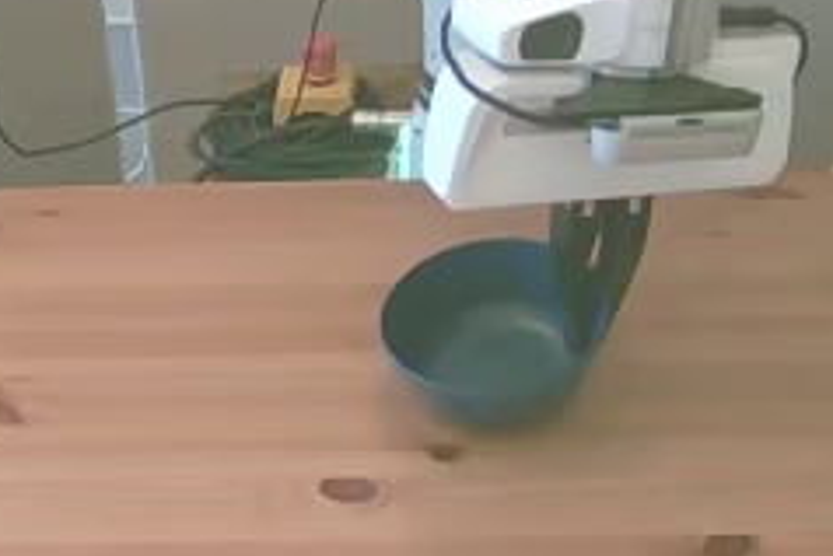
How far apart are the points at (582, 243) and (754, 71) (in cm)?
12.2
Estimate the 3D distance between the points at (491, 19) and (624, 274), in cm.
17.3
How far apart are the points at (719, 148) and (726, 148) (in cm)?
0.4
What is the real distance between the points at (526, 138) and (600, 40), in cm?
6.3
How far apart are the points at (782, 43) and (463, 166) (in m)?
0.186
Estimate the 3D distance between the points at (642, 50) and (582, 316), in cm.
16.4
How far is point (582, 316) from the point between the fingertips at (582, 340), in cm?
2.6
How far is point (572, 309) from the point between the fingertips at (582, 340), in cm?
3.0
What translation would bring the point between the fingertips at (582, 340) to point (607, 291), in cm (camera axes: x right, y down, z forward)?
0.8, -2.8, -2.4
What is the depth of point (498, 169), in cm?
69.0
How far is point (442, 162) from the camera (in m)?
0.685
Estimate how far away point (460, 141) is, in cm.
67.3
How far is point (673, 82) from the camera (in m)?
0.682
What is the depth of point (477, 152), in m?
0.681
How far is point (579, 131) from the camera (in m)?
0.692
